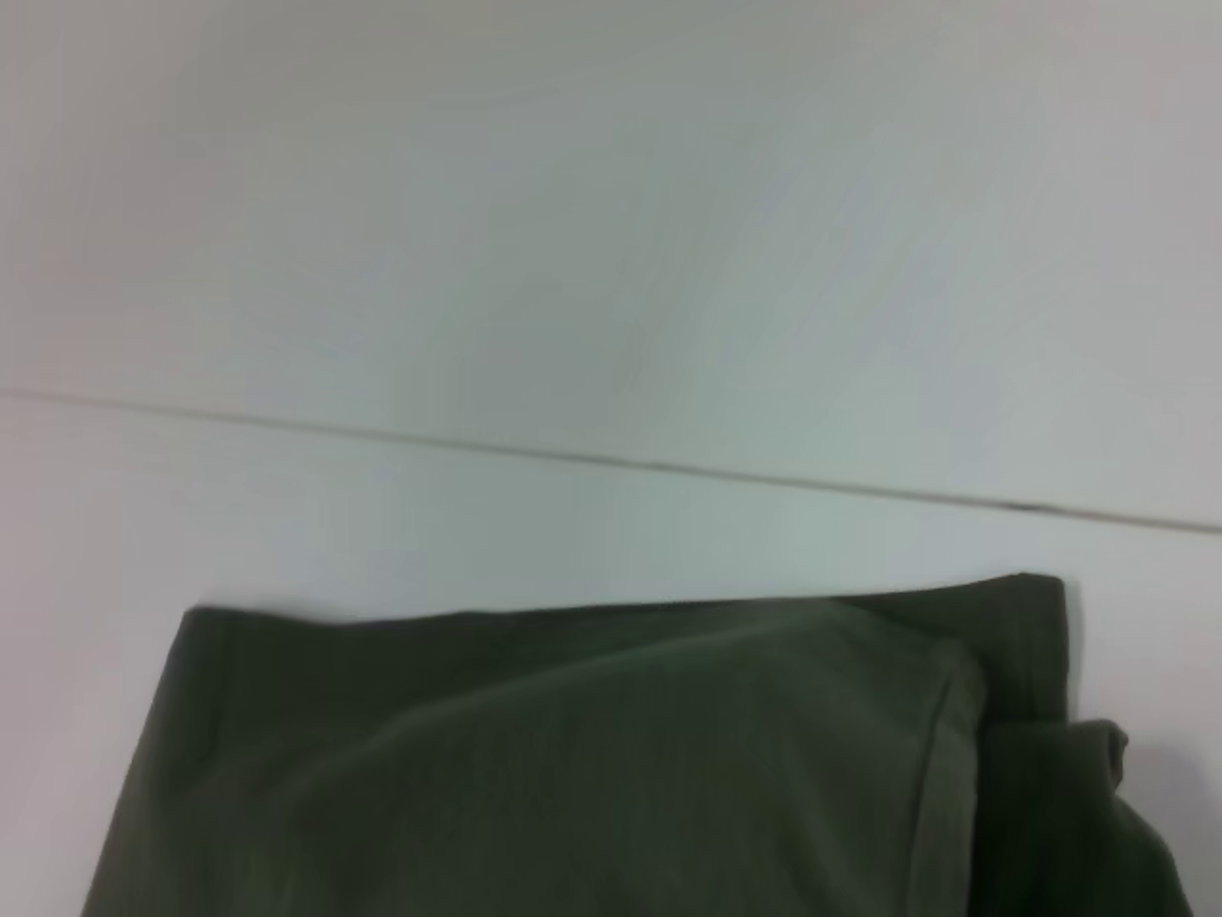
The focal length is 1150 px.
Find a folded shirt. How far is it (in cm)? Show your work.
Location: (611, 765)
Edge pixels: (138, 746), (1125, 746)
Apparent span = 1125 - 138 = 987 px
Actual span ~ 28.6 cm
Depth = focal length * actual span / apparent span = 1150 * 28.6 / 987 = 33.3 cm
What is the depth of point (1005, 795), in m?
0.288
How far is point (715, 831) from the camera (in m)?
0.300
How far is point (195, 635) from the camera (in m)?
0.386
